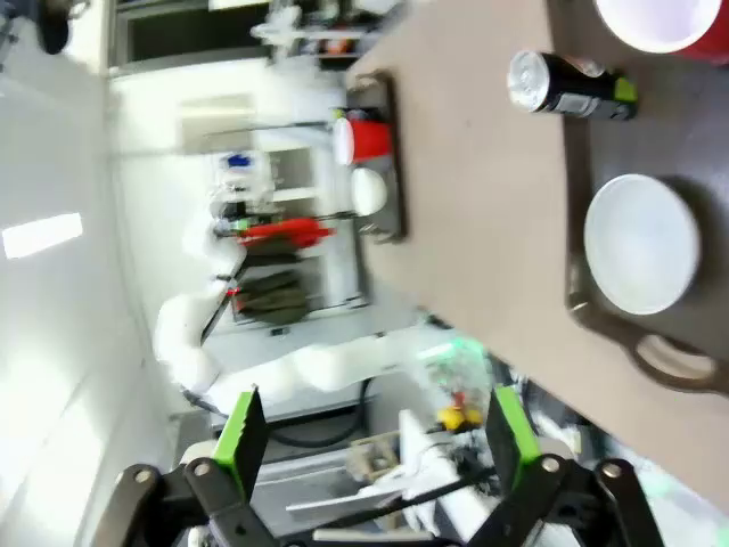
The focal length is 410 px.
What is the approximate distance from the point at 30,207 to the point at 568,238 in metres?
2.995

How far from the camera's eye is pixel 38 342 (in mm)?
1959

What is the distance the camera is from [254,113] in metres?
3.898

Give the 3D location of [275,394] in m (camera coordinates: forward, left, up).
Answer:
(1.010, 0.243, -0.286)

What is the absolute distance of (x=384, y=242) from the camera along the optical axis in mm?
1002

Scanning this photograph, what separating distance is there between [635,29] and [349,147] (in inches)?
26.80

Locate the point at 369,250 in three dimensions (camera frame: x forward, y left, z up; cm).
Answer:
(119.3, 0.2, 9.4)

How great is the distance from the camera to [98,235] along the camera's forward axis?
3.095m

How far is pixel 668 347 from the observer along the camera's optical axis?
311 millimetres

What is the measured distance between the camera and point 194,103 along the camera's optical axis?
145.03 inches

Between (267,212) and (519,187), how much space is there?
3920 millimetres

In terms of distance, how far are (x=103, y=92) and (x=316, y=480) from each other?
15.796 feet

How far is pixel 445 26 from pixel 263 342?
4.381m

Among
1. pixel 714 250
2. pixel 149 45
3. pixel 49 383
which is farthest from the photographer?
pixel 149 45

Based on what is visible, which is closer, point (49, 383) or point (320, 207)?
point (49, 383)

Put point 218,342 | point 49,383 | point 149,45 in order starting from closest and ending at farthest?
point 49,383 → point 149,45 → point 218,342

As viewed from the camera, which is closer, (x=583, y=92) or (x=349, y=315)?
(x=583, y=92)

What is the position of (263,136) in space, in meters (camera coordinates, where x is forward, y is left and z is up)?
(3.969, 1.093, 1.501)

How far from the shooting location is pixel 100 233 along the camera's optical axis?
314.9cm

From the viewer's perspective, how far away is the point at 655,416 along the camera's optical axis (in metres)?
0.332

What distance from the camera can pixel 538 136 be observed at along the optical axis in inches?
17.51

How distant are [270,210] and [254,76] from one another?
1431mm
